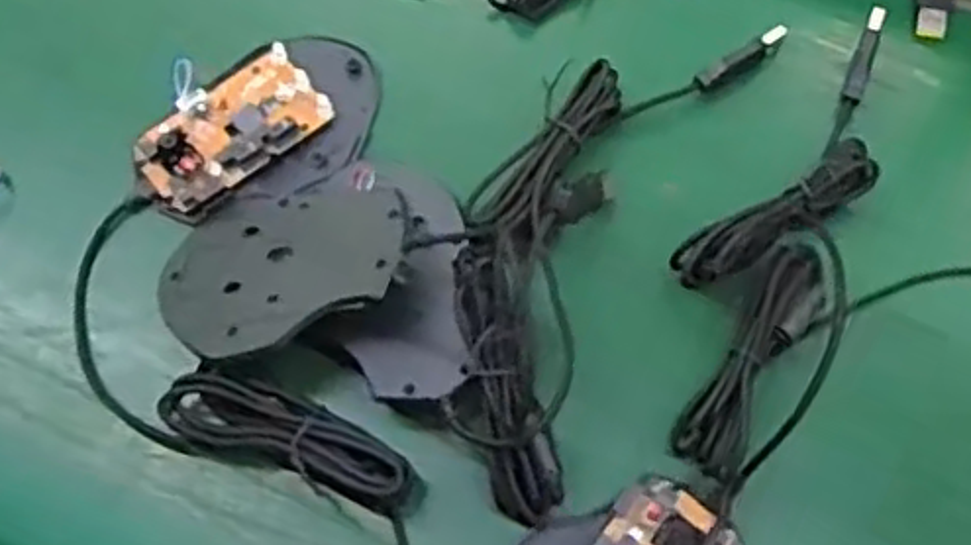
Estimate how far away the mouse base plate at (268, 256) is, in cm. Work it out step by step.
Opposite edges: (161, 317), (411, 216)
True size ≈ 10.5 cm
Size in pixels = √((411 - 161)² + (317 - 216)²) = 270 px
Focal length ≈ 1110 px
Distance from the camera = focal length × true size / size in pixels = 1110 × 10.5 / 270 = 43.2 cm
